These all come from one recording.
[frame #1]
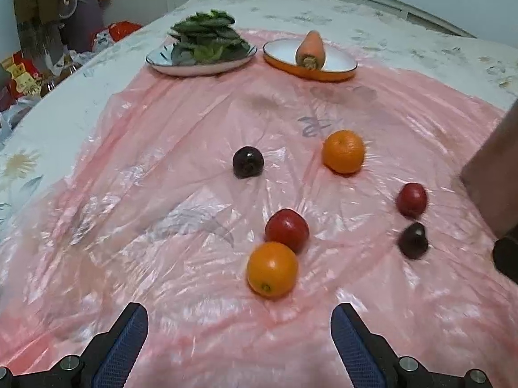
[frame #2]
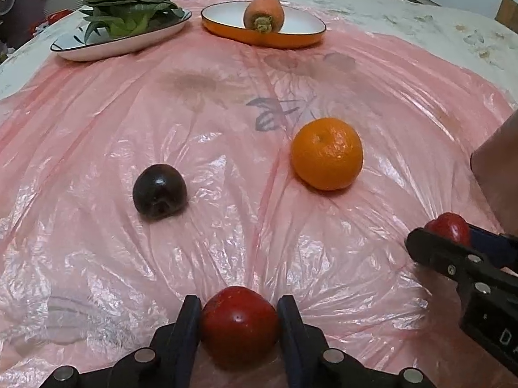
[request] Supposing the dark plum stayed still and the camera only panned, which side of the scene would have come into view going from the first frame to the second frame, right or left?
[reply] right
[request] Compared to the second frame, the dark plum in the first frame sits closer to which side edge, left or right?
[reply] right
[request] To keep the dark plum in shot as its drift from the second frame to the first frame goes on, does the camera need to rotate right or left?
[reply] right
